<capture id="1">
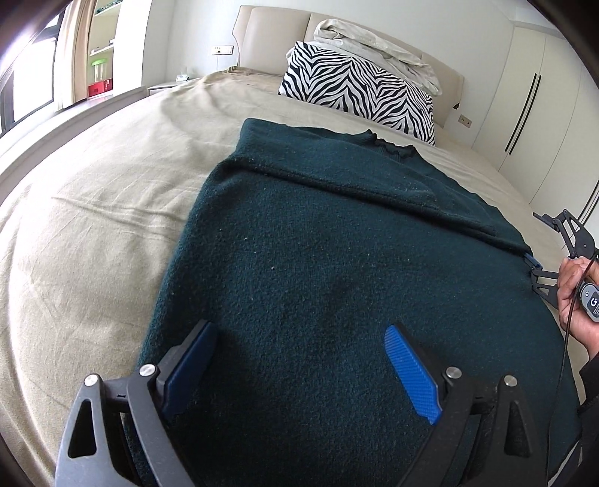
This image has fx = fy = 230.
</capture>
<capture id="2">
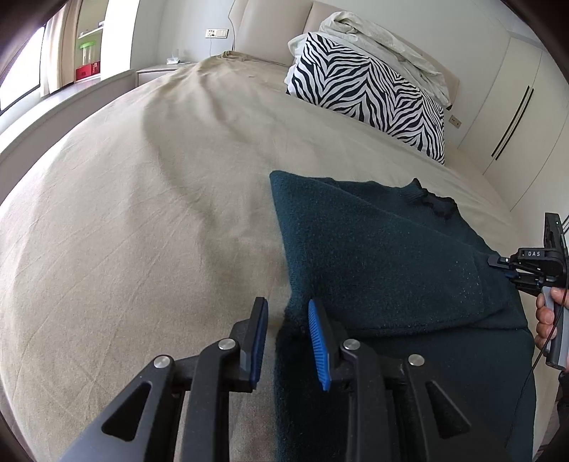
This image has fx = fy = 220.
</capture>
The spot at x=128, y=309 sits 100 millimetres from the camera.
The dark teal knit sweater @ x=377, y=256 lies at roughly 154 millimetres from the camera.
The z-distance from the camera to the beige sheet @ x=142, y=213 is 141 millimetres.
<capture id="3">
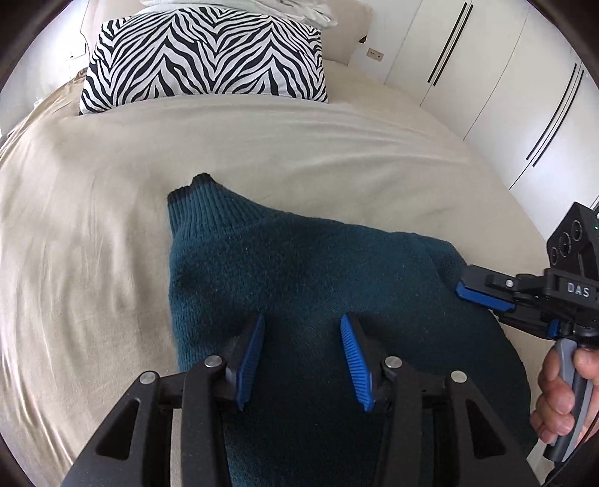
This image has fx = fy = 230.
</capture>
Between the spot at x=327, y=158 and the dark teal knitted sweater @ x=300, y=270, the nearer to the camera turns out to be the dark teal knitted sweater @ x=300, y=270.
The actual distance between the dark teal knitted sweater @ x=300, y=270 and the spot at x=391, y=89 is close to 1289 millimetres.
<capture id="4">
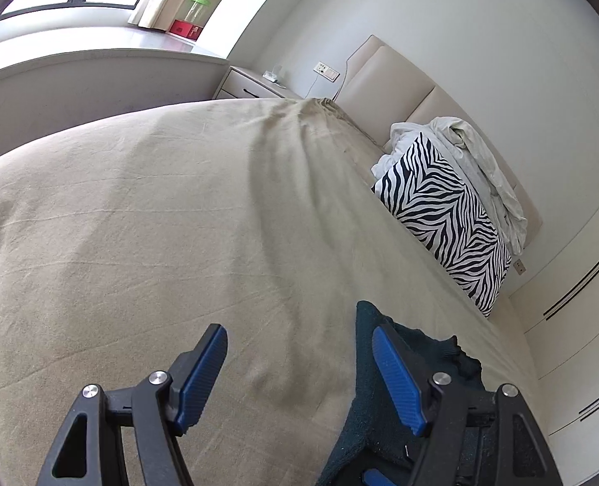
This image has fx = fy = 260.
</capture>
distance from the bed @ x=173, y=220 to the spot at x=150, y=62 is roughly 1148 millimetres
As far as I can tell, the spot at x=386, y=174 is 692 millimetres from the camera.
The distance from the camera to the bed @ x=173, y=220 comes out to 204 millimetres.
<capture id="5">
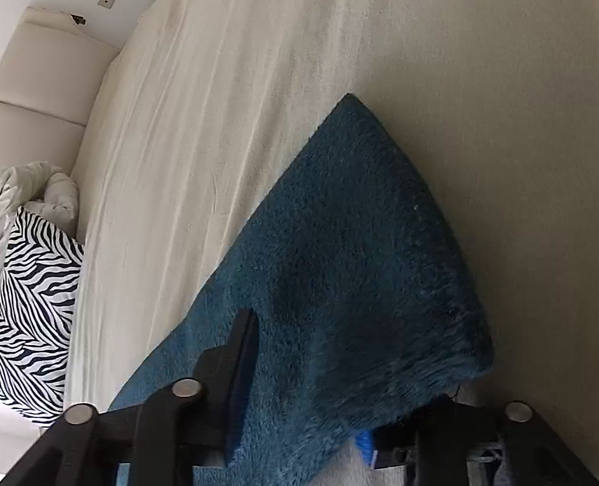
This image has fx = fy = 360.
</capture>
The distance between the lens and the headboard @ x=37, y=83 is 1291 millimetres.
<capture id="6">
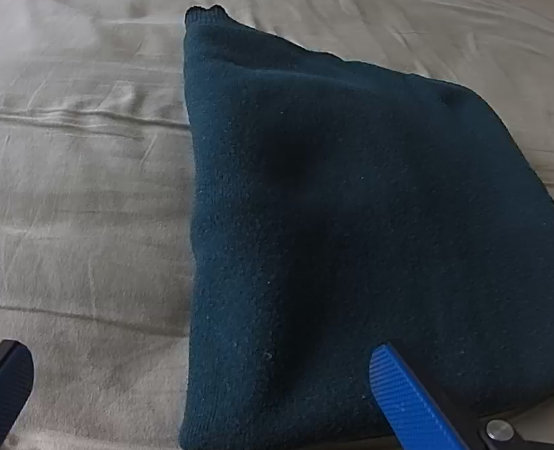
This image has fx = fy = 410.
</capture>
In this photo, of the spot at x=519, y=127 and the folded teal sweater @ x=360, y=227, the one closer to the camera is the folded teal sweater @ x=360, y=227.
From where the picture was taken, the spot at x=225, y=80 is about 231 millimetres away.
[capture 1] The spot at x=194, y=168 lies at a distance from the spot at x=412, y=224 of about 223 millimetres.
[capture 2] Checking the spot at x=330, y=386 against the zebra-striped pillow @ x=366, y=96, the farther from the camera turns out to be the zebra-striped pillow @ x=366, y=96.
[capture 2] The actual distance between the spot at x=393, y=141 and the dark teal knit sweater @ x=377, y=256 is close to 508 millimetres.
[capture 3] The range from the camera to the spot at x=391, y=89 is 908 millimetres.
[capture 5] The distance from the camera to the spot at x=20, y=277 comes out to 699 millimetres.
